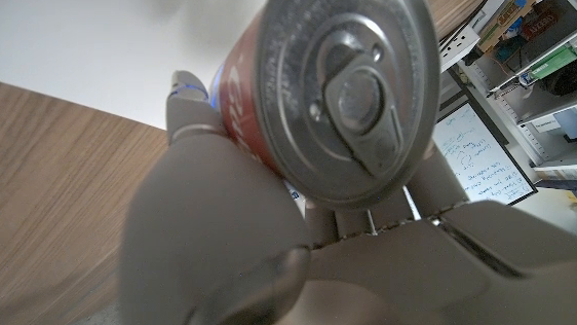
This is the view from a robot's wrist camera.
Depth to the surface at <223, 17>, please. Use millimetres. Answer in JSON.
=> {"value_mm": 172}
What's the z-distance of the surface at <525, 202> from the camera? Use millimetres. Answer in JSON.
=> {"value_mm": 1858}
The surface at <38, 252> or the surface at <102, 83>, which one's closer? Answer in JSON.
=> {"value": "surface at <102, 83>"}
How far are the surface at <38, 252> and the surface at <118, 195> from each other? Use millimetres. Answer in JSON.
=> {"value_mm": 133}
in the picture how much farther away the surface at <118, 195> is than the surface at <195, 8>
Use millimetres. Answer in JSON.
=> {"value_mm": 149}
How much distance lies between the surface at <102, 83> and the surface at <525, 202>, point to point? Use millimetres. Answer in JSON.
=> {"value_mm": 2736}
